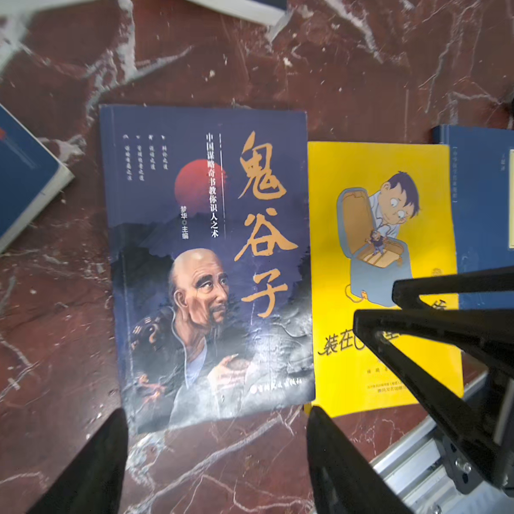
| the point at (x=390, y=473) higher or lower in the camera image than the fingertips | lower |
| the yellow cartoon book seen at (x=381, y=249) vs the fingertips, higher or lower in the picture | higher |
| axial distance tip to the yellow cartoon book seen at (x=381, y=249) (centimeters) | 16.4 |
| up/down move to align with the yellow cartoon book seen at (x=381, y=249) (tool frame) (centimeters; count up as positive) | -2.1 |
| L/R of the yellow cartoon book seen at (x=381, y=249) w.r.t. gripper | right |
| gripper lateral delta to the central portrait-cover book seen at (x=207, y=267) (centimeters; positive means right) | -0.7 |
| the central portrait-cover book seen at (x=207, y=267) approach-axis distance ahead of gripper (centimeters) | 12.3 |
